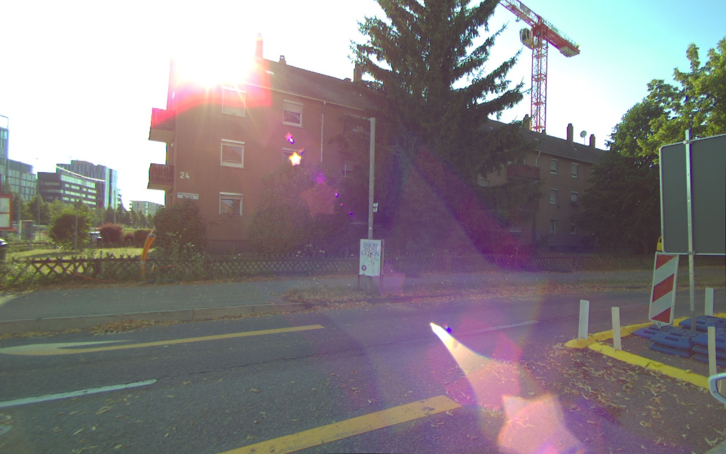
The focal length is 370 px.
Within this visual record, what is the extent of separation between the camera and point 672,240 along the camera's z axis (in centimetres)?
529

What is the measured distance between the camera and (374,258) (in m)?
8.60

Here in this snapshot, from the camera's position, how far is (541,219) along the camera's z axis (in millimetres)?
35156

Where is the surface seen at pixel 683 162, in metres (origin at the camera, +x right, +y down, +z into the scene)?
(4.44, -0.90, 5.20)

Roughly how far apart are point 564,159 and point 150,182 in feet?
118

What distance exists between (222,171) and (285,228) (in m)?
6.29

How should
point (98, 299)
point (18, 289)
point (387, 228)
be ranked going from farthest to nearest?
point (387, 228)
point (18, 289)
point (98, 299)

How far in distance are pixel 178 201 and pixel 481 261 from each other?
1308 cm

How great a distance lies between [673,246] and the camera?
524 centimetres

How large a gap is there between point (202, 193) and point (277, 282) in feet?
39.2

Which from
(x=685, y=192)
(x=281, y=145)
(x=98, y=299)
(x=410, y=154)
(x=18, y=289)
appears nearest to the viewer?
(x=685, y=192)

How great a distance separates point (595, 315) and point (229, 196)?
1827 centimetres

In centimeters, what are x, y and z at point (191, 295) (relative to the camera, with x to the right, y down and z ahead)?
(-357, 129, 761)

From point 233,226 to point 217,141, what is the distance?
4.48 meters

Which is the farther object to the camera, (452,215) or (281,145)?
(281,145)

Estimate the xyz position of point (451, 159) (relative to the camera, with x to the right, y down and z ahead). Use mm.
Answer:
(3834, -3003, 16599)

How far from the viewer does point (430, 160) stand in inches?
661

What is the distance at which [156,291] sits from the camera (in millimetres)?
7685

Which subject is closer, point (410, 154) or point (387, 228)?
point (410, 154)

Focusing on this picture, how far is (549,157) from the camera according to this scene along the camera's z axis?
35550mm

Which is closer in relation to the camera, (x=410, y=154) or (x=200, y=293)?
(x=200, y=293)

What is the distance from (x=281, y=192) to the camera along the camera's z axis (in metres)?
17.0

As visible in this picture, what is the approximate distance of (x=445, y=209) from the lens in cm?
1612
